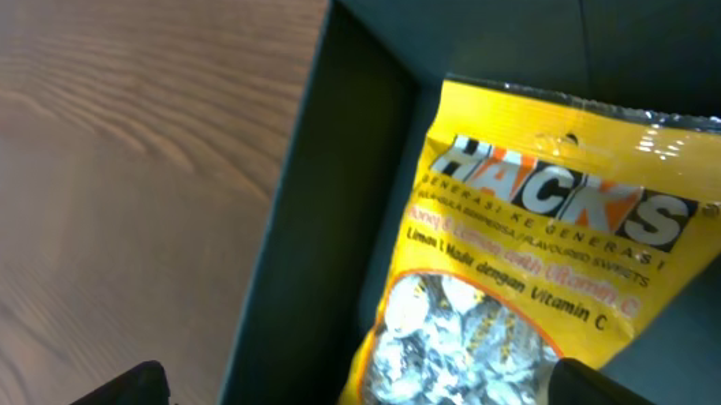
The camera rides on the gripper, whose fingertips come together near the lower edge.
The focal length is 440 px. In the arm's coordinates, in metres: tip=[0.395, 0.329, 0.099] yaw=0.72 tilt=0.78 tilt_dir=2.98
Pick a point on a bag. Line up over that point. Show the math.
Bag: pixel (535, 304)
Going straight down, the gripper lands at: (462, 359)
Offset right in the image ≈ 0.026 m
Offset up in the image ≈ 0.019 m
Image right, in the arm's axes = (cos(yaw), sin(yaw)) = (cos(0.72), sin(0.72)) = (0.752, 0.659)
Image up, in the arm's axes = (-sin(yaw), cos(yaw)) = (-0.659, 0.752)
Move = offset right × image right + offset up × image up = 0.026 × (0.752, 0.659) + 0.019 × (-0.659, 0.752) = (0.007, 0.031) m
Goal = tip + move = (0.395, 0.329) + (0.007, 0.031) = (0.402, 0.360) m
Distance to move = √(0.007² + 0.031²) = 0.032 m
Lined up before the move (within 0.02 m)? 0.032 ≥ 0.02, so no
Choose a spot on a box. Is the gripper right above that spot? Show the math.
Box: pixel (288, 263)
Going straight down, the gripper lands at: (462, 359)
Offset right in the image ≈ -0.052 m
Offset up in the image ≈ 0.033 m
Image right, in the arm's axes = (cos(yaw), sin(yaw)) = (cos(0.72), sin(0.72)) = (0.752, 0.659)
Image up, in the arm's axes = (-sin(yaw), cos(yaw)) = (-0.659, 0.752)
Move = offset right × image right + offset up × image up = -0.052 × (0.752, 0.659) + 0.033 × (-0.659, 0.752) = (-0.061, -0.009) m
Goal = tip + move = (0.395, 0.329) + (-0.061, -0.009) = (0.334, 0.320) m
Distance to move = √((-0.061)² + (-0.009)²) = 0.062 m
Lined up (within 0.02 m)? 0.062 ≥ 0.02, so no
